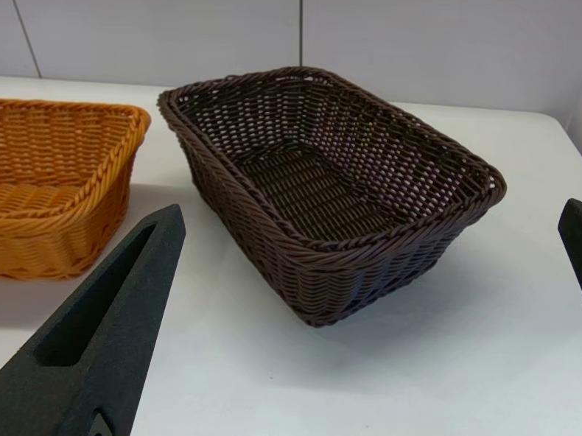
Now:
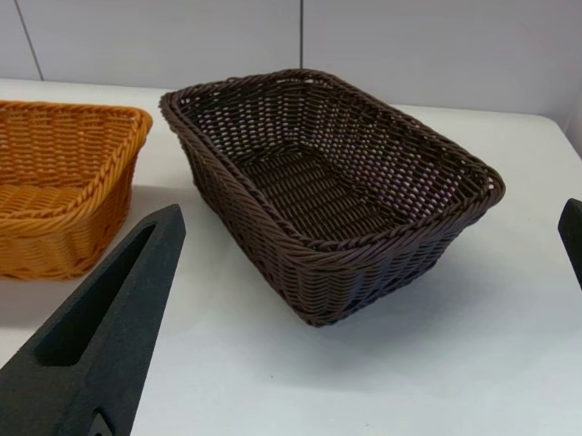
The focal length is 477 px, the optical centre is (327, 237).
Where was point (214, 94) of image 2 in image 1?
[213, 92]
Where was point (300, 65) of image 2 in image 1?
[299, 62]
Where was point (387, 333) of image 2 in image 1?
[387, 334]
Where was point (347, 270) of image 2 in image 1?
[346, 271]
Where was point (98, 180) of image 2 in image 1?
[95, 179]
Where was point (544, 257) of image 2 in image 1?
[545, 256]
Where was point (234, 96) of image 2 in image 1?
[233, 94]
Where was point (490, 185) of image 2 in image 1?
[491, 184]
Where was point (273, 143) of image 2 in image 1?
[272, 141]
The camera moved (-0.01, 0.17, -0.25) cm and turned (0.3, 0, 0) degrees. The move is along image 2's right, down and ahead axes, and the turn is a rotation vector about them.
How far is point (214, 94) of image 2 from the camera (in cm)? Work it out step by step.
Match in image 1: (213, 92)
Lens distortion: small
Corrected for the turn = (213, 92) rotated by (-0.3, 0, 0) degrees = (213, 95)
Shift in x = 213 - 214 = -1 px, too small to triangulate
Depth by eye ≈ 47.3 cm
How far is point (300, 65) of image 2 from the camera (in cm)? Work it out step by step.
Match in image 1: (299, 62)
Lens distortion: small
Corrected for the turn = (299, 62) rotated by (-0.3, 0, 0) degrees = (299, 65)
Shift in x = 299 - 300 = -1 px, too small to triangulate
Depth by eye ≈ 68.8 cm
